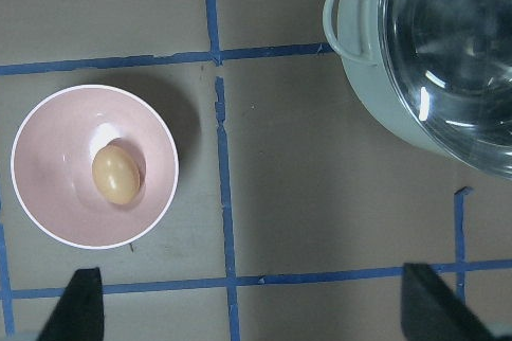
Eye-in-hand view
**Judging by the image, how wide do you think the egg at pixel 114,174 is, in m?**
approximately 0.047 m

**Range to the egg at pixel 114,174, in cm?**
approximately 46.8 cm

